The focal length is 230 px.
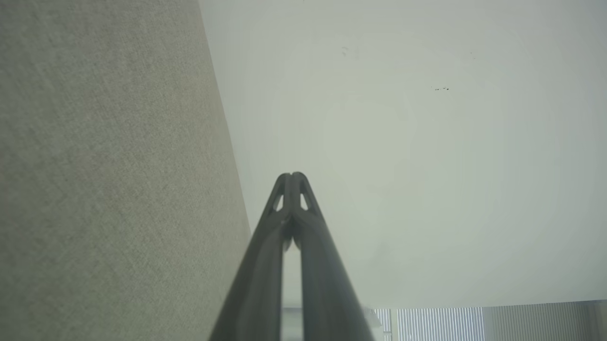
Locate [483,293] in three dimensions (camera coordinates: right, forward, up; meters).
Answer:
(0.813, 1.002, -0.593)

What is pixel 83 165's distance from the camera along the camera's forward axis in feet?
0.47

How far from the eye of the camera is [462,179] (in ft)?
2.58

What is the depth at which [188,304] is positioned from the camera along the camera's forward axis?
261 mm

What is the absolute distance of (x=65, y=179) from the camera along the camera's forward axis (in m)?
0.13

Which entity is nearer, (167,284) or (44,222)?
(44,222)

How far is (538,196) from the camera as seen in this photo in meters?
0.82

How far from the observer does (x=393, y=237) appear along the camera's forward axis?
0.94 metres

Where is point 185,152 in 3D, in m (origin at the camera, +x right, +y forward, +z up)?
(-0.133, 0.267, 0.011)

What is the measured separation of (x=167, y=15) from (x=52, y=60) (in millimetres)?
153

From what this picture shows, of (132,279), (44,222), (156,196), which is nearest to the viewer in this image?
(44,222)

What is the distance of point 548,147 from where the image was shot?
0.69 metres

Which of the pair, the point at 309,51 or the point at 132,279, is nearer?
the point at 132,279

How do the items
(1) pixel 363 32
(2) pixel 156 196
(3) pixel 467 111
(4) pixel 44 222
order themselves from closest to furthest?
(4) pixel 44 222 < (2) pixel 156 196 < (1) pixel 363 32 < (3) pixel 467 111

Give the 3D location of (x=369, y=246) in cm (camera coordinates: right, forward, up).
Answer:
(28.0, 96.5, -35.1)

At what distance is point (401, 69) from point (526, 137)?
488 mm

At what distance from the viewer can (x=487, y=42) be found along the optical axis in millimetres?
559

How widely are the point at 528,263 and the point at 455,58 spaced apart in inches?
36.85

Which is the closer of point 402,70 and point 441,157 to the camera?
point 402,70

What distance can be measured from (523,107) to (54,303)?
0.98m

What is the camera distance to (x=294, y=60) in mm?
575

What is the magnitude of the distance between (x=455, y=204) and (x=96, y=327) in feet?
3.27

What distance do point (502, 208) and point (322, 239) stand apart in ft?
3.64
